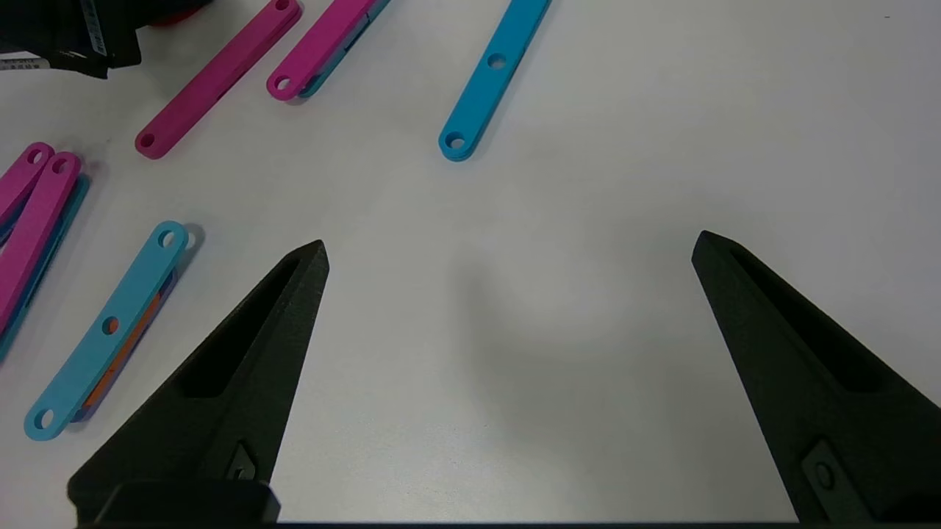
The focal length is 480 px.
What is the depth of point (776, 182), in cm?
21.6
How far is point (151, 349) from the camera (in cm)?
23.9
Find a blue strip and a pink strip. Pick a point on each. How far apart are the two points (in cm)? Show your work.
Blue strip: at (504, 52), depth ≈ 25.0 cm
Pink strip: at (237, 61), depth ≈ 27.5 cm
Gap in the image plane ≈ 15.4 cm
Depth gap = 27.5 − 25.0 = 2.5 cm
Total distance = √(gap in the image plane² + depth gap²) = √(15.4² + 2.5²) = 15.6 cm
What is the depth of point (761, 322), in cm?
9.2
